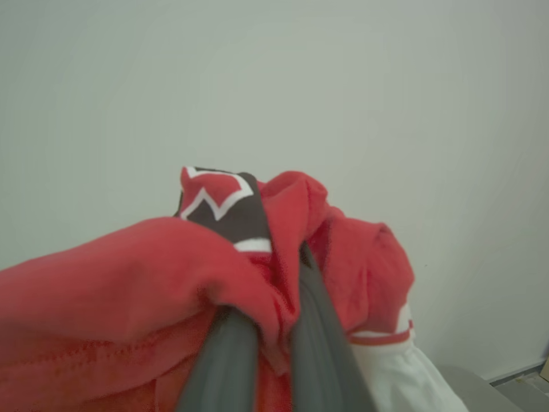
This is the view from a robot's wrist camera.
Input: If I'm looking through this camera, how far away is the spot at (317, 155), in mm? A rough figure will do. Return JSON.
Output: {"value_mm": 502}
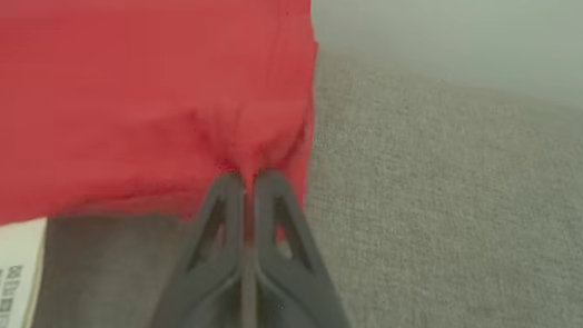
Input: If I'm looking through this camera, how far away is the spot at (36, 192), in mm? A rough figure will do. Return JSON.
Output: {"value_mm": 151}
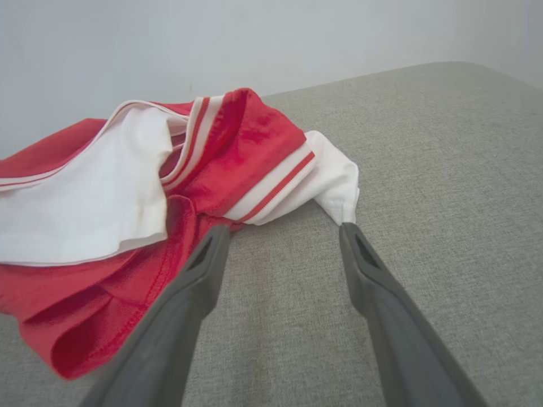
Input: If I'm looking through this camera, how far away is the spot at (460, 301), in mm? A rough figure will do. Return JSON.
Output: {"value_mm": 128}
